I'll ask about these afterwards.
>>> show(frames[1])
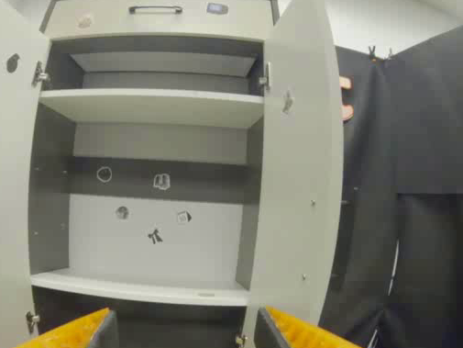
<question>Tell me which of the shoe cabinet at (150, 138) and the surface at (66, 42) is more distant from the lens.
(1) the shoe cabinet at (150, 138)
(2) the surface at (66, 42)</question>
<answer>(1)</answer>
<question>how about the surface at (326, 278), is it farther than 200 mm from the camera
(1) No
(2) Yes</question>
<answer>(2)</answer>
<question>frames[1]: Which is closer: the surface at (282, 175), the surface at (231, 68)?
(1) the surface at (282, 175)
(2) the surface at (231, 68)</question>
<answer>(1)</answer>
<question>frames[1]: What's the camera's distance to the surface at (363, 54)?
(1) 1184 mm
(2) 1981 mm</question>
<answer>(1)</answer>
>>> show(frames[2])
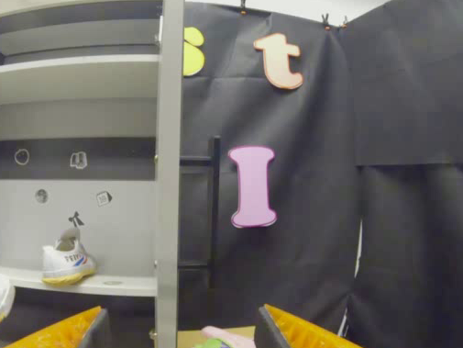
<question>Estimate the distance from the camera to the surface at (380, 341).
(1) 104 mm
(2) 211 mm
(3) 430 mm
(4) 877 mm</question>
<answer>(4)</answer>
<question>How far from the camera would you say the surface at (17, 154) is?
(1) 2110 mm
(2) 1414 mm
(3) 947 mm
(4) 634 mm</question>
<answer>(4)</answer>
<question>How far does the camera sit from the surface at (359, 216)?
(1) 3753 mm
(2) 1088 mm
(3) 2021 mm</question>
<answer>(2)</answer>
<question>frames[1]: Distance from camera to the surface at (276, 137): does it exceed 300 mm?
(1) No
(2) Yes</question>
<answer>(2)</answer>
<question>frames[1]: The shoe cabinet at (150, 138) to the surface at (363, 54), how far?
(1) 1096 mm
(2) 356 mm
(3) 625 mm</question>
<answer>(1)</answer>
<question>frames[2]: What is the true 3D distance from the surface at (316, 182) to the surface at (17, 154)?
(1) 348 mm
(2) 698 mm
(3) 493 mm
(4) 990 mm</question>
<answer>(4)</answer>
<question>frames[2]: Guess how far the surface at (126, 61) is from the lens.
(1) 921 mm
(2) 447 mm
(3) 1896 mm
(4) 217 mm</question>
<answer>(2)</answer>
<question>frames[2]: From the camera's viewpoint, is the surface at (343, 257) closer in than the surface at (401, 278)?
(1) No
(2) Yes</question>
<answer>(1)</answer>
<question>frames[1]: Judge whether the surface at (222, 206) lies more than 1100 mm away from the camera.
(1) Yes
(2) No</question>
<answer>(2)</answer>
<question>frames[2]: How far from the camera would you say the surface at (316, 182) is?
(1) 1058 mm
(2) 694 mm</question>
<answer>(1)</answer>
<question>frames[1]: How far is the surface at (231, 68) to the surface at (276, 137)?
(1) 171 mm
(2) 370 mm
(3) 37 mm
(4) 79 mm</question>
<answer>(2)</answer>
